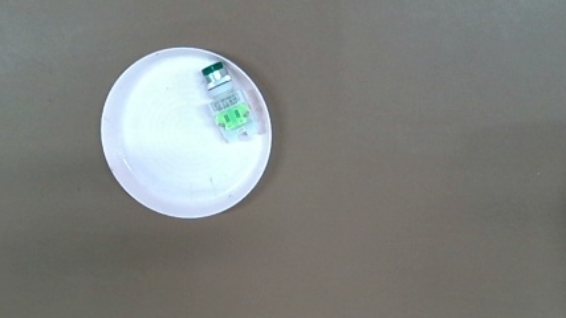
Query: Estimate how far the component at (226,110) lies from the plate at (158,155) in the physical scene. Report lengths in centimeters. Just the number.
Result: 9.9
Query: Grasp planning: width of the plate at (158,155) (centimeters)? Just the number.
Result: 18.6
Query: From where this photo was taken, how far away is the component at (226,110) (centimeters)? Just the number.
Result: 53.0
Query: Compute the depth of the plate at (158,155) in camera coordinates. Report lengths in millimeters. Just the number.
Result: 571
